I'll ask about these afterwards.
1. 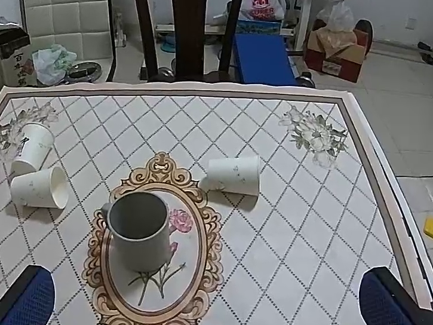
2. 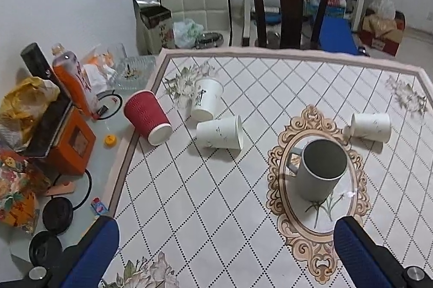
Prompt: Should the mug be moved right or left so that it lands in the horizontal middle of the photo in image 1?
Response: right

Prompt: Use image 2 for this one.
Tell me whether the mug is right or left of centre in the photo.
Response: right

